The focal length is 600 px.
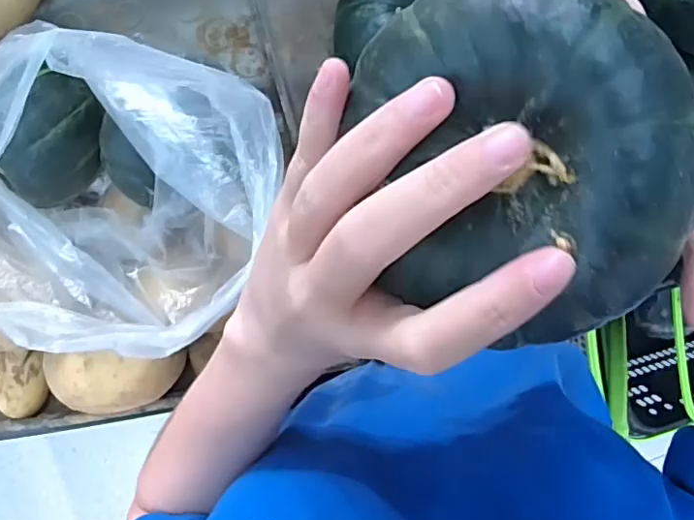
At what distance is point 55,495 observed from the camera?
1.538 m

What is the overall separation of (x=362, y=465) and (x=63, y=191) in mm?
245

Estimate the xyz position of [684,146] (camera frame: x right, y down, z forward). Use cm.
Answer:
(8.0, -2.7, 12.3)

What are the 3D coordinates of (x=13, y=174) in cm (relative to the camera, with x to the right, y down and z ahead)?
(-20.3, -5.2, 32.0)

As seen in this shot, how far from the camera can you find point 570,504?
0.228 meters

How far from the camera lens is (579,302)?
13.8 cm

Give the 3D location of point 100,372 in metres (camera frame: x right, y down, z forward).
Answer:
(-0.180, 0.083, 0.405)

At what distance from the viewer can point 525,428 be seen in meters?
0.281

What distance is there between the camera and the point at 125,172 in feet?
1.110

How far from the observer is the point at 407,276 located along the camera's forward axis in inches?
6.38

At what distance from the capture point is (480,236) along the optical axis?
149 millimetres

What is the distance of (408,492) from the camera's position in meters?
0.254

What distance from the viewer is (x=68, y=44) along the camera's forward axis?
0.728 feet
